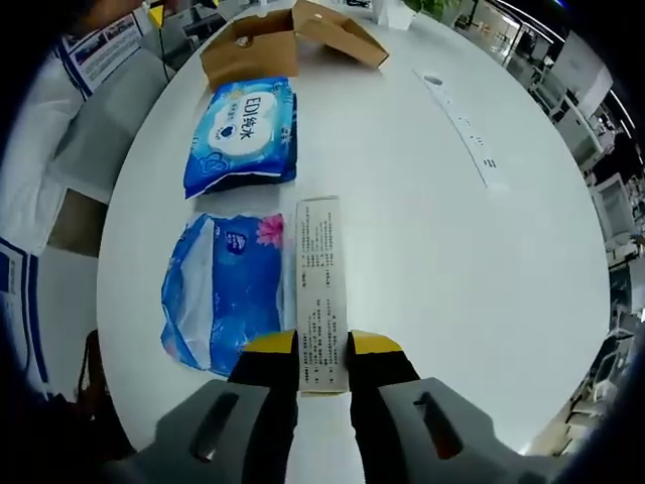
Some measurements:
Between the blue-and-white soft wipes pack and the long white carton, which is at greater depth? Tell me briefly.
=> The blue-and-white soft wipes pack, I'd say.
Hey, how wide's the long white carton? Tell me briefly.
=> Looks like 2.6 cm.
